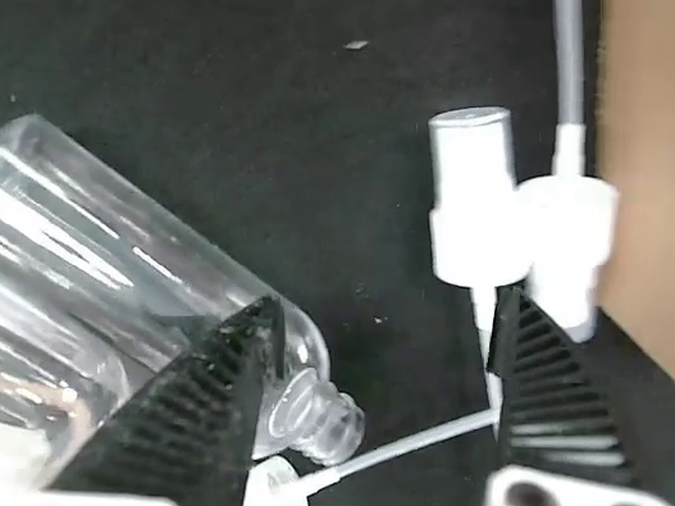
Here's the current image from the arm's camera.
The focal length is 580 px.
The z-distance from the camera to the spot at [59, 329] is 151 mm.
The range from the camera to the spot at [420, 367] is 183 mm.
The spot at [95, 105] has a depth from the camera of 144 mm.
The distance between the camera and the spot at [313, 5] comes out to 140 mm.
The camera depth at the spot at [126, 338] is 155 mm.
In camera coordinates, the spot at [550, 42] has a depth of 148 mm.
